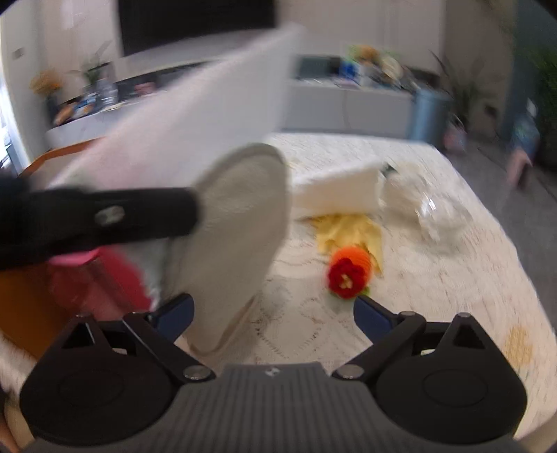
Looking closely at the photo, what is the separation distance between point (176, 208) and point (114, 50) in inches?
91.51

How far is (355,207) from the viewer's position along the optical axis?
11.76 inches

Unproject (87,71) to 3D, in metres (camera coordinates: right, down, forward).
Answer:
(-1.522, -1.310, 1.376)

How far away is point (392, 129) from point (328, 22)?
856 millimetres

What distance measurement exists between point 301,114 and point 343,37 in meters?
0.658

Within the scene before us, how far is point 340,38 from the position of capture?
1.349m

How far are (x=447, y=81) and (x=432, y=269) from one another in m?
1.989

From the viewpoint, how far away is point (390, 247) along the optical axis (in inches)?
11.03

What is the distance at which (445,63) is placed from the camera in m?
1.291

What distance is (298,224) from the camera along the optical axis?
316 mm

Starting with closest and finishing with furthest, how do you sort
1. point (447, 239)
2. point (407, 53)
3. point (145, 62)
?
1. point (447, 239)
2. point (407, 53)
3. point (145, 62)

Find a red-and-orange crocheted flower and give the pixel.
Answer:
[348,270]

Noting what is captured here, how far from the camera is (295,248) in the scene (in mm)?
289

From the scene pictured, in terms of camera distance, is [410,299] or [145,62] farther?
[145,62]

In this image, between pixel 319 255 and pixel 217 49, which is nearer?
pixel 319 255

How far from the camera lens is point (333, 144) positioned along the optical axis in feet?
1.598

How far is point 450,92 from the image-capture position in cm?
143.1

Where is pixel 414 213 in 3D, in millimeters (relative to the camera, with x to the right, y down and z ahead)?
(166, -24, 279)
